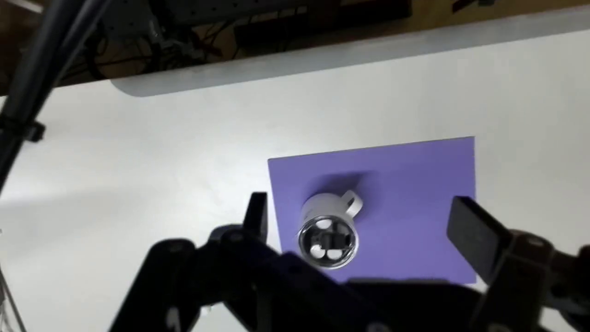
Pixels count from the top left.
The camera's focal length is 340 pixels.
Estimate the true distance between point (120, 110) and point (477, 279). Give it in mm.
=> 662
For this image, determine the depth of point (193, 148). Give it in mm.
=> 555
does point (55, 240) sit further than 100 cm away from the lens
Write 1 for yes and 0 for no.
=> 0
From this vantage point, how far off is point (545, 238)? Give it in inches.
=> 21.9
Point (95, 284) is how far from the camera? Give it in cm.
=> 63.3
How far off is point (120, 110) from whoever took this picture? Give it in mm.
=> 551
